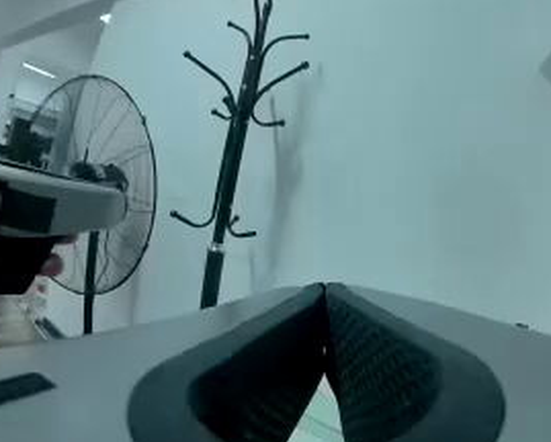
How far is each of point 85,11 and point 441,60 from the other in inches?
98.63

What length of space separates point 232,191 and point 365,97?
20.06 inches

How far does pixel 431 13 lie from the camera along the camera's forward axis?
0.777m

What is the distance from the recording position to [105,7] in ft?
5.724

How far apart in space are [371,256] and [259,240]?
384 millimetres

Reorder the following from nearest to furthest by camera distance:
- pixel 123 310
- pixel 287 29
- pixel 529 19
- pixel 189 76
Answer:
pixel 529 19 → pixel 287 29 → pixel 189 76 → pixel 123 310

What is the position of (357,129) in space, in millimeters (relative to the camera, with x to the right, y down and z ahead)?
(255, -281, 916)

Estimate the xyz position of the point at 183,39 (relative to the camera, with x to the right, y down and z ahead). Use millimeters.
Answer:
(-468, -827, 1294)

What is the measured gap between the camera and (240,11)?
1.140m

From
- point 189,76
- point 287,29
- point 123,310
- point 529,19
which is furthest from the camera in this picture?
point 123,310

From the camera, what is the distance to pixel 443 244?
0.806 metres

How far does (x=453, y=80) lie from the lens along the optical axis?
76.5 centimetres

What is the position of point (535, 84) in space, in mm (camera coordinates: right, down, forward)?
(756, -359, 646)

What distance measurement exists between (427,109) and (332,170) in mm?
353

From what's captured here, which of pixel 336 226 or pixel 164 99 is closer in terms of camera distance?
pixel 336 226

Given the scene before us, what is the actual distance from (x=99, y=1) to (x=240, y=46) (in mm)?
1446

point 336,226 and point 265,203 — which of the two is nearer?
point 336,226

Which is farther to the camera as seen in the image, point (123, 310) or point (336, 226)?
point (123, 310)

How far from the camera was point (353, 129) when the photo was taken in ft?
3.025

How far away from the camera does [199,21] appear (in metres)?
1.252

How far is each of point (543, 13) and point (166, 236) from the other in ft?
5.277

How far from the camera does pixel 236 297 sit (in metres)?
1.131

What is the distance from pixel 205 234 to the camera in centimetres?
119.5
